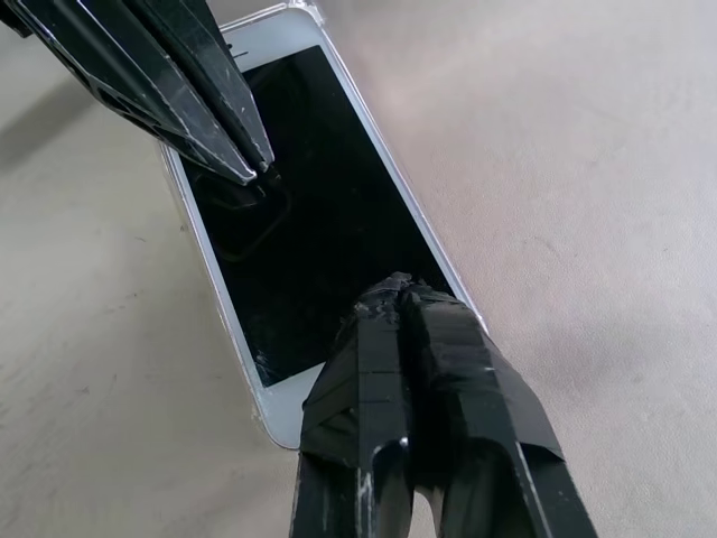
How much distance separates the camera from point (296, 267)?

In camera coordinates, point (296, 267) has a depth of 10.8 cm.

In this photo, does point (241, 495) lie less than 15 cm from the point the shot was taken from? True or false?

True

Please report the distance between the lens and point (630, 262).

The depth of point (630, 262) is 11.3 cm.

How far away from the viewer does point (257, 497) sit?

The distance from the camera to point (257, 497) is 10.0 cm.

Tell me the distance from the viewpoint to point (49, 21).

The distance between the lens and point (49, 21) is 8.4 cm.

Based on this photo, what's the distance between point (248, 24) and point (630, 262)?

Taking depth into account, point (248, 24) and point (630, 262) are 12.6 cm apart.

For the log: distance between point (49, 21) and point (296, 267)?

The estimated distance from point (296, 267) to point (49, 21) is 6.9 cm.

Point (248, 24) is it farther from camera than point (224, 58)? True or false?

True

